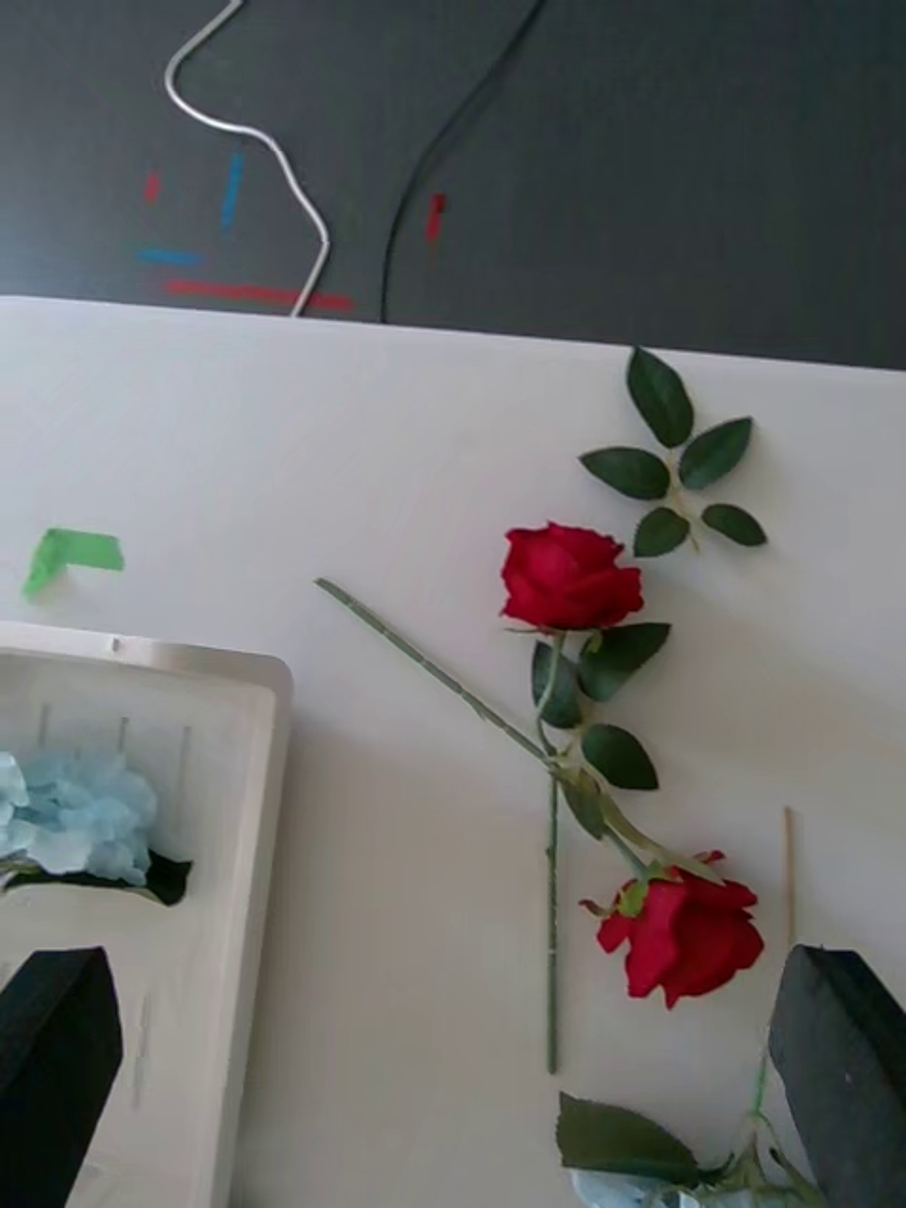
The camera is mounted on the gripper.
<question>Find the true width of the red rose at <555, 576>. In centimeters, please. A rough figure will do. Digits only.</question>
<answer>8</answer>
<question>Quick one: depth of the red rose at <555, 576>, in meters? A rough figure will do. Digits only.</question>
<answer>0.42</answer>
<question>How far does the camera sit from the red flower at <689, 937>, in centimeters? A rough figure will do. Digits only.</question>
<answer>39</answer>
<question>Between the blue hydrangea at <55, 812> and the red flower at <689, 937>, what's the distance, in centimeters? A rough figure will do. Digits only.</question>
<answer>36</answer>
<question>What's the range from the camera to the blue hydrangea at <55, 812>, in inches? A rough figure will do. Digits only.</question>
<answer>17</answer>
